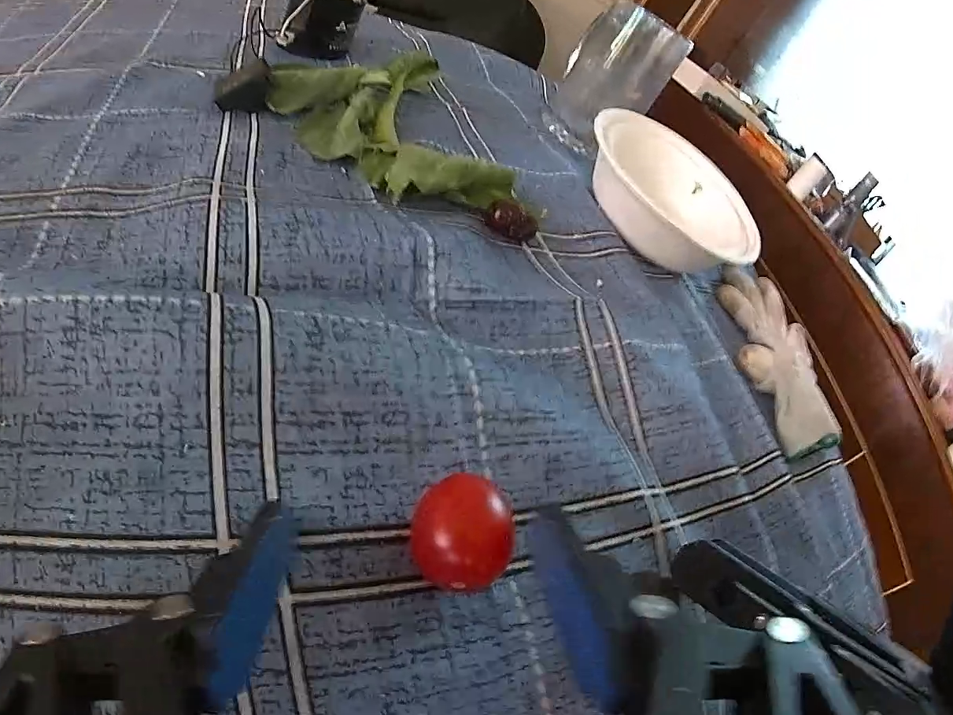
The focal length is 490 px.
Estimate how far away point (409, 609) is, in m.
0.12
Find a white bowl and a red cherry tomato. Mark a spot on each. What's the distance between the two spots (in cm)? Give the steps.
White bowl: at (666, 197), depth ≈ 32.8 cm
Red cherry tomato: at (464, 524), depth ≈ 11.3 cm
Offset across the image ≈ 26.3 cm
Depth offset = 32.8 − 11.3 = 21.5 cm
Distance = √(offset across the image² + depth offset²) = √(26.3² + 21.5²) = 34.0 cm
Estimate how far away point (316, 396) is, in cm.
14.2
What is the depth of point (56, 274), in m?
0.11
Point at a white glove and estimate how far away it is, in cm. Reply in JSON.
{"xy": [775, 361], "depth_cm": 25.8}
